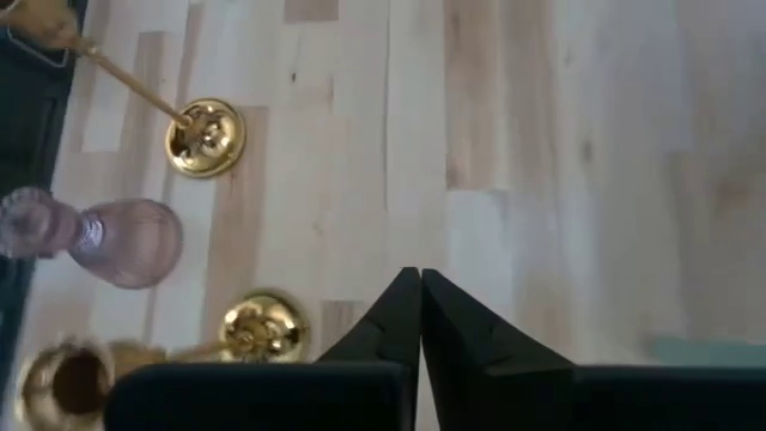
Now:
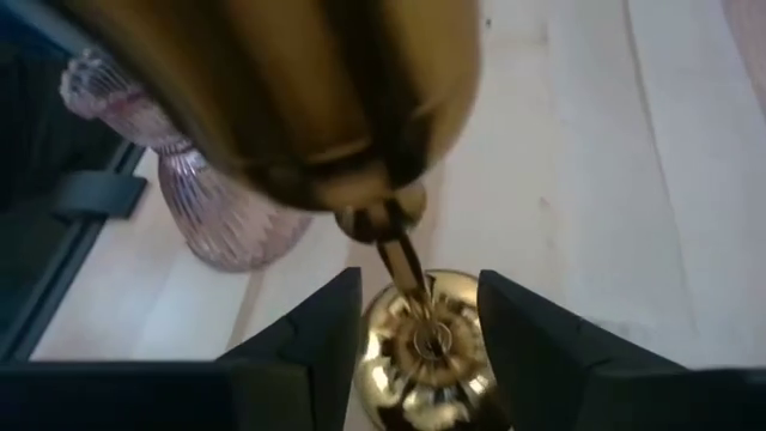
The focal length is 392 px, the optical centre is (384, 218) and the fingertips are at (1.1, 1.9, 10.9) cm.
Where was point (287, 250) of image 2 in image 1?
[172, 268]
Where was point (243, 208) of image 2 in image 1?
[135, 241]
